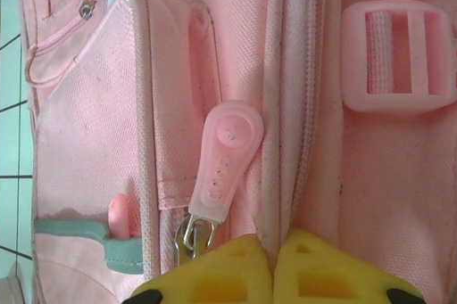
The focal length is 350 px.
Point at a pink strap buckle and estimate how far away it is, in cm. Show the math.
Position in the image: (406, 56)
Edges: (407, 0), (407, 111)
Size in the image = 111 - 0 = 111 px
Actual size: about 3.0 cm
Depth = focal length * actual size / size in the image = 350 * 3.0 / 111 = 9.5 cm
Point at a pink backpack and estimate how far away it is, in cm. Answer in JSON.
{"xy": [329, 74], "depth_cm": 9.5}
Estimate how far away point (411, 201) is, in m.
0.104
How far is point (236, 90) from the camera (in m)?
0.100
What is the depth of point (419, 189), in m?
0.103
